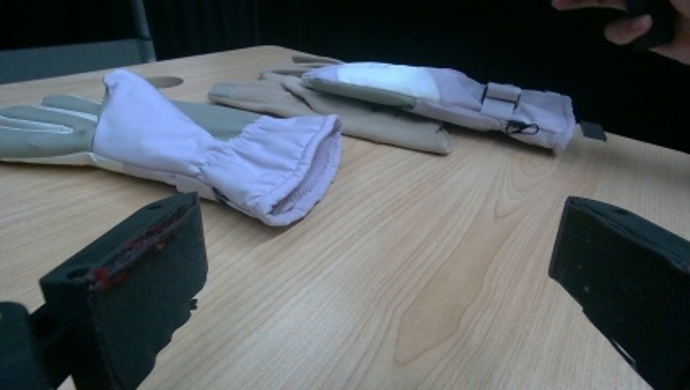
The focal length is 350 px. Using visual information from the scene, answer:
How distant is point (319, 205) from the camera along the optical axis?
22.6cm

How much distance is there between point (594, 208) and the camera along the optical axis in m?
0.077

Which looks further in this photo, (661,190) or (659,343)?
(661,190)

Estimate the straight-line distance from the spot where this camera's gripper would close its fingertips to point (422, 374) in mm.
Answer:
70

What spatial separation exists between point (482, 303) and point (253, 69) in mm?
431

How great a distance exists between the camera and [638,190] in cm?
27.3

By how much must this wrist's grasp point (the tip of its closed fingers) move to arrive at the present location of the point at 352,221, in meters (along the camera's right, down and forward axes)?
(-0.005, 0.009, 0.100)

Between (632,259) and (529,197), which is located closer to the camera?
(632,259)

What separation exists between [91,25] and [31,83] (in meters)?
0.877

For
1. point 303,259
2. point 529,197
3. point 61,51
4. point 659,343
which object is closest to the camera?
point 659,343

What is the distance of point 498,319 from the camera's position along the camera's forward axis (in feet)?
0.530

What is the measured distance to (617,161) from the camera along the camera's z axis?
12.42 inches

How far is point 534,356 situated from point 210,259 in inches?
6.12

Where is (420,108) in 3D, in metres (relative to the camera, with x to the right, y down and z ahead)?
(0.068, -0.079, 0.318)

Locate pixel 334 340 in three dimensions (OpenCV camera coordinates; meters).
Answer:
(-0.004, 0.060, 0.146)

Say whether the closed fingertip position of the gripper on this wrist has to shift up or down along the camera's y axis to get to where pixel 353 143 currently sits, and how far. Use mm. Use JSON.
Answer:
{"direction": "up", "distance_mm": 52}

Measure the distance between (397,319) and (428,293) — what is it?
0.077 ft

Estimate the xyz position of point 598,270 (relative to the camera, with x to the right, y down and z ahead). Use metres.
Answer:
(0.054, 0.016, 0.075)

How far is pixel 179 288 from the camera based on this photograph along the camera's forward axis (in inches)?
2.99

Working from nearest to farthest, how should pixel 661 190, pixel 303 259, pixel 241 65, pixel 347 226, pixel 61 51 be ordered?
pixel 303 259 < pixel 347 226 < pixel 661 190 < pixel 241 65 < pixel 61 51

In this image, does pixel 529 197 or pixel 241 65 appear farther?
pixel 241 65

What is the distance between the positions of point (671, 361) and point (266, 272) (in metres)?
0.149

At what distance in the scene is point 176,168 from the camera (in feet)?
0.676

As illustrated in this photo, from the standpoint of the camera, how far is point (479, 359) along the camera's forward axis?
14.4cm

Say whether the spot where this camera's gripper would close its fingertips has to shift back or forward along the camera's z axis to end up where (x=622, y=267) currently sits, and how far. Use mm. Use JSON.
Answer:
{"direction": "back", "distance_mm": 45}

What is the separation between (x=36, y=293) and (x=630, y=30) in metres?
0.406

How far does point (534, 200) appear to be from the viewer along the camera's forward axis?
0.819ft
